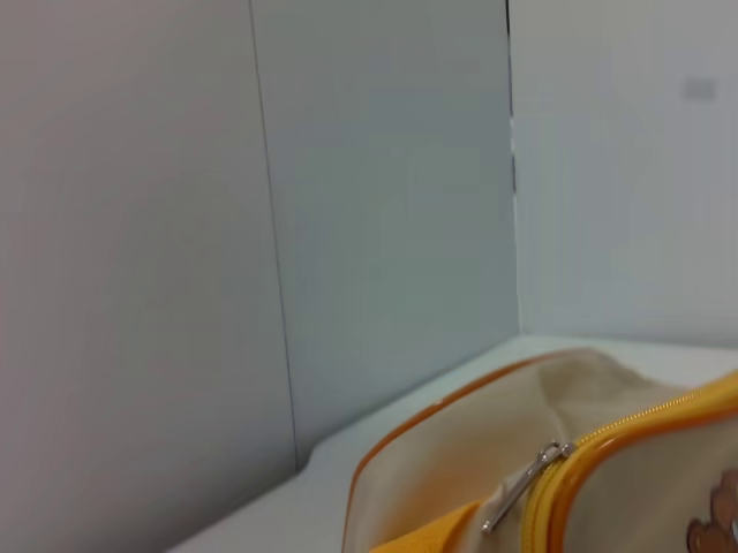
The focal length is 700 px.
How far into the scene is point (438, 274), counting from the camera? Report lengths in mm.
747 millimetres.
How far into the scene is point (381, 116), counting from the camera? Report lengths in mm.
655 millimetres.
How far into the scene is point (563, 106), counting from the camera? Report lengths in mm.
819 millimetres.
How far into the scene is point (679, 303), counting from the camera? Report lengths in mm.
786 millimetres.
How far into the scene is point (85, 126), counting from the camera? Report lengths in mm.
430 millimetres.
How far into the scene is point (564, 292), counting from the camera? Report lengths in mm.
862 millimetres.
